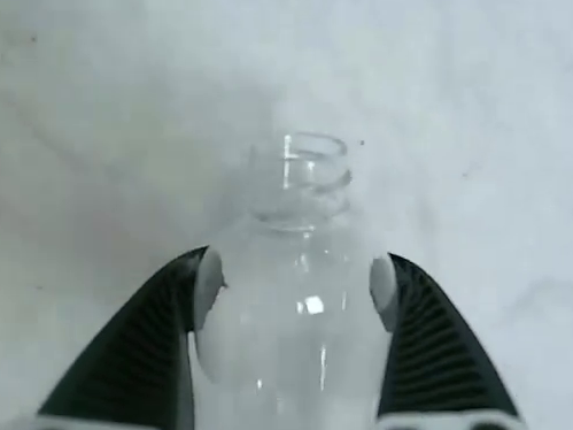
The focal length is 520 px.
**At what distance from the camera does the point at [52, 90] appear, in centimetres?**
Depth: 12.3 cm.

**Checking: how far is the point at [301, 204] from my camera right now, in centimetres?**
It's roughly 12.5 cm from the lens.

**In this image, which is closer: the point at [225, 169] or the point at [16, 385]?**
It looks like the point at [225, 169] is nearer.

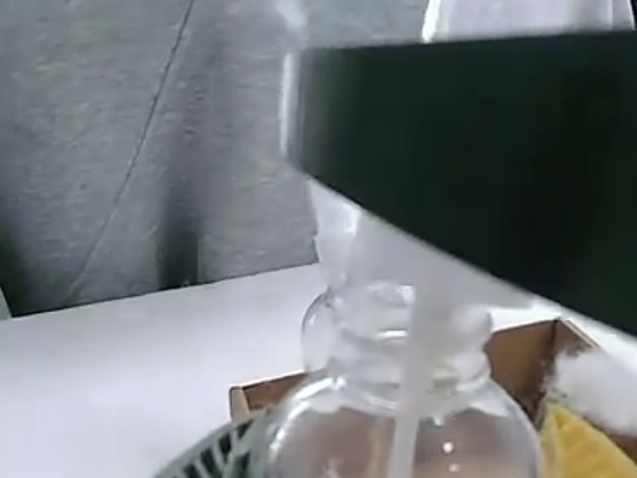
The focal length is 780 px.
**At what distance from the camera does the point at [222, 118] appear, in centimetres?**
Depth: 46.1 cm.

**Checking: how far is the point at [137, 179] from my camera right now, in centimetres?**
It's roughly 47.9 cm from the lens.

**In this image, which is closer: the point at [118, 241] or the point at [398, 411]?**
It looks like the point at [398, 411] is nearer.

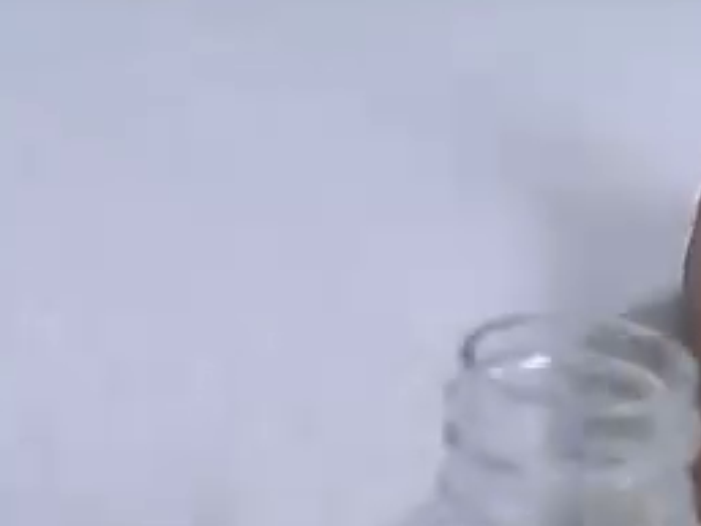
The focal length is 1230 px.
**At what distance from the camera does the point at [486, 118] appear, in centimetres?**
Depth: 35.4 cm.

**Checking: how far is the point at [615, 175] from my camera right now, in centimetres?**
It's roughly 33.9 cm from the lens.

**In this image, which is closer: the point at [380, 312] or the point at [132, 6]?**
It looks like the point at [380, 312] is nearer.

